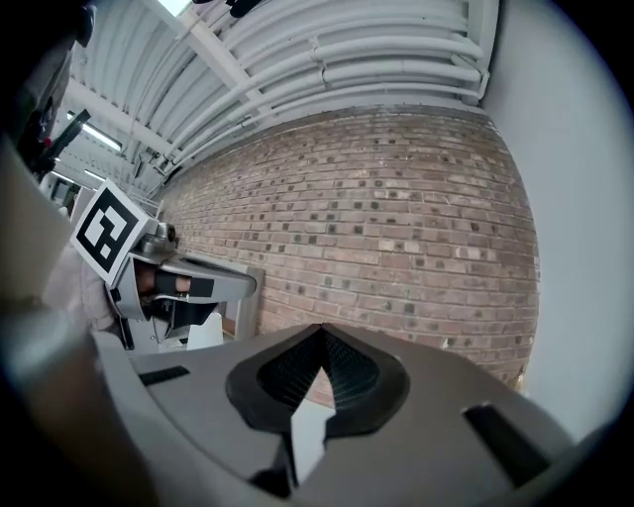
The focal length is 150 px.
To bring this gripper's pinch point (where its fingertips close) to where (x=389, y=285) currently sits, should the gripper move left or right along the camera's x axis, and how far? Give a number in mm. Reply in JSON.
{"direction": "right", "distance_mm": 265}

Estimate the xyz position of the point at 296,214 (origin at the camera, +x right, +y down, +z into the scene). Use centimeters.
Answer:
(-12.7, -19.8, 74.8)

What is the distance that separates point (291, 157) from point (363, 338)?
1049 millimetres

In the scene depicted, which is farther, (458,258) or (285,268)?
(285,268)

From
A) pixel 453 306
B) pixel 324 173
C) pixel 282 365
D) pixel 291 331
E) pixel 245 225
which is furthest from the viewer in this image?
pixel 245 225

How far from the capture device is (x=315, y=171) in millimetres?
770

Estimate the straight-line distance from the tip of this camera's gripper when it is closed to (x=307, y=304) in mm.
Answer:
550

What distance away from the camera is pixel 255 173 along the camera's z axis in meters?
0.958

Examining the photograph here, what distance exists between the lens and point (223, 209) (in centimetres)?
100.2

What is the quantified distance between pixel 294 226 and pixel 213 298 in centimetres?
64.8

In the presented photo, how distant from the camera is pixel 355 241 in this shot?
617mm

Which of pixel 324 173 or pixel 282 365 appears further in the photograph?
pixel 324 173

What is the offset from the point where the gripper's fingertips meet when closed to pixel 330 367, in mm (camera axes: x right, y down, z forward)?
(13, 27, -16)

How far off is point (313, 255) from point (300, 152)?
2.241ft

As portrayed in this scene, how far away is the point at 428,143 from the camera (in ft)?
1.920

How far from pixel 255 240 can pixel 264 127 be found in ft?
3.660

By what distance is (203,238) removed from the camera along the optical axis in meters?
1.031

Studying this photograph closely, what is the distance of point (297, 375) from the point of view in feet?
0.241

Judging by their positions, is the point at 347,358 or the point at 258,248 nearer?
the point at 347,358

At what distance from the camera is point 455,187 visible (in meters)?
0.509

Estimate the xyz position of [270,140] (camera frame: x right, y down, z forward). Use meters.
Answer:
(-0.409, -0.911, 1.010)

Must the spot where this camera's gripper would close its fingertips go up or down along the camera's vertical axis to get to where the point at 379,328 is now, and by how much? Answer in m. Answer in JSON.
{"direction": "down", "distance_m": 0.231}

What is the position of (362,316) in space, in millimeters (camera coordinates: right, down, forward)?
(155, 244, 545)

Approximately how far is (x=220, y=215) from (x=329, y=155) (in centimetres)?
88.6

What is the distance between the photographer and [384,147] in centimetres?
66.4

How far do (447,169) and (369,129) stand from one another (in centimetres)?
49.5

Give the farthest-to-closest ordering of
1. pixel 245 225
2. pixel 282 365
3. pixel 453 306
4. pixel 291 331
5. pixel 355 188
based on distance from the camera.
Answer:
pixel 245 225 > pixel 355 188 > pixel 453 306 > pixel 291 331 > pixel 282 365
